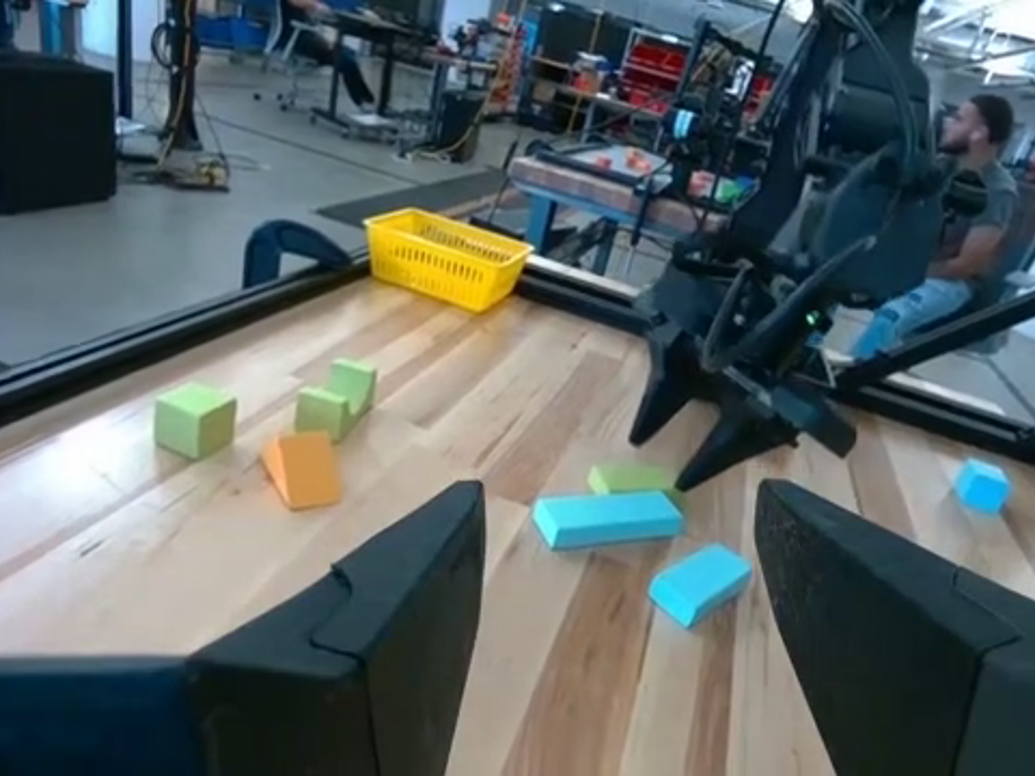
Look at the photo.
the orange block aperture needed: 33 millimetres
